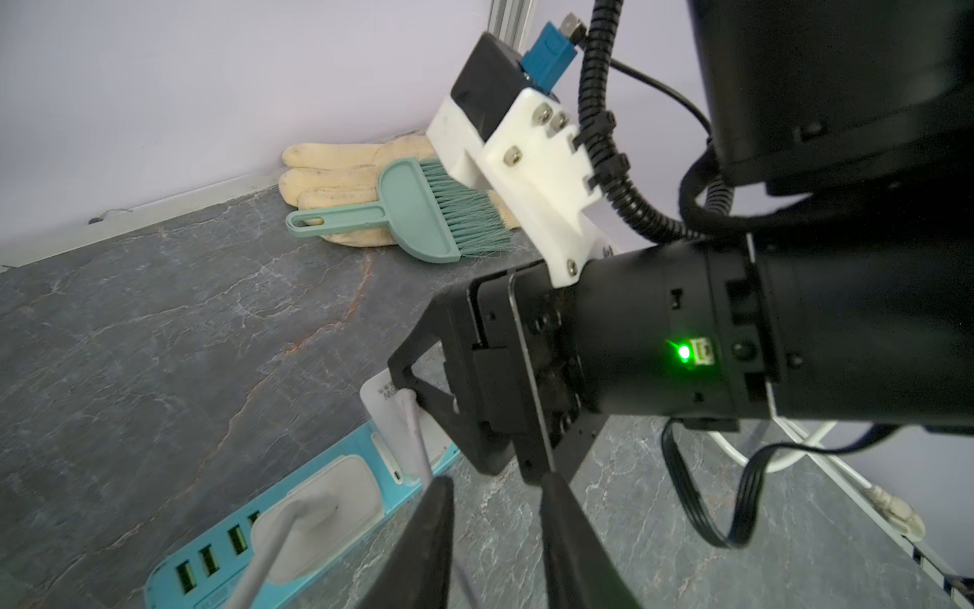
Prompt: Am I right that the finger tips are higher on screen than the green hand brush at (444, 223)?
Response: no

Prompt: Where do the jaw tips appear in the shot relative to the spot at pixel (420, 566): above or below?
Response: above

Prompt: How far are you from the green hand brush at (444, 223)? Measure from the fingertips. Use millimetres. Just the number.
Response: 273

